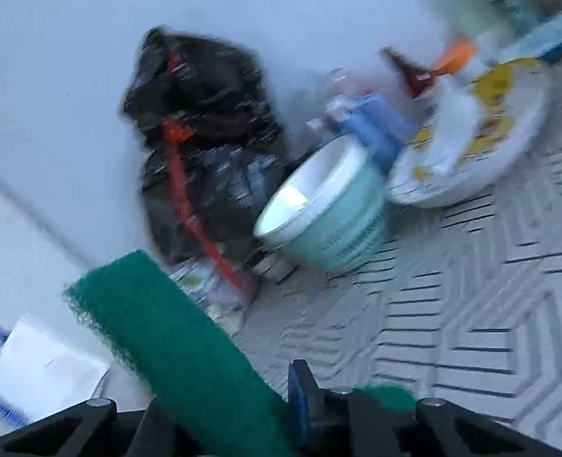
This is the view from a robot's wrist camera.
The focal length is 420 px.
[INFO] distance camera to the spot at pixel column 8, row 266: 96 centimetres
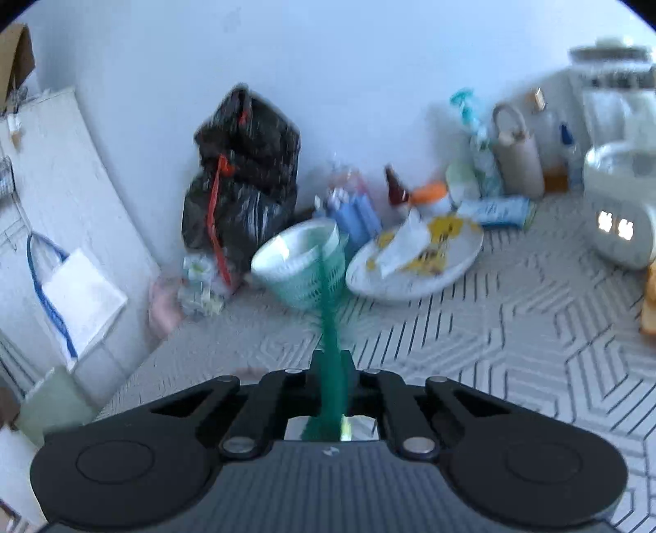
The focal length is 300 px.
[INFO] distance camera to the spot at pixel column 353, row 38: 44 centimetres
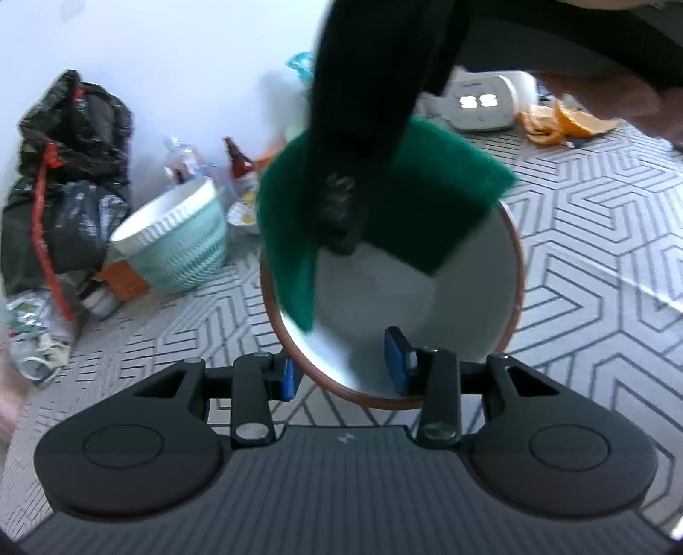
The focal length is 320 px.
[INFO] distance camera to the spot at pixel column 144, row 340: 30 centimetres
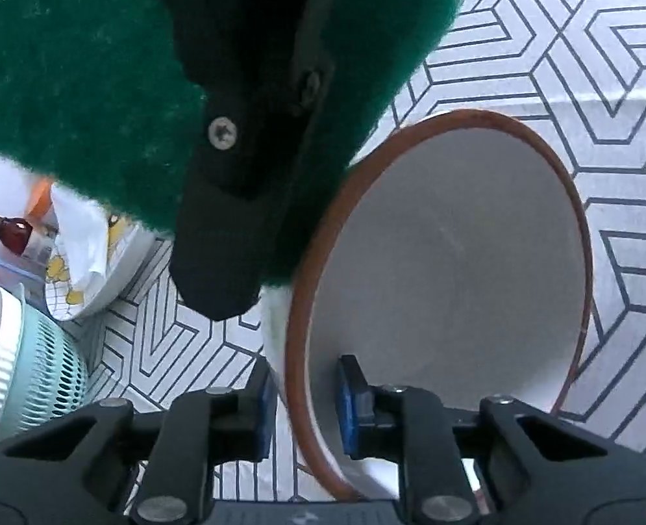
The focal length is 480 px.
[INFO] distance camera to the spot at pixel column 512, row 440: 8 centimetres
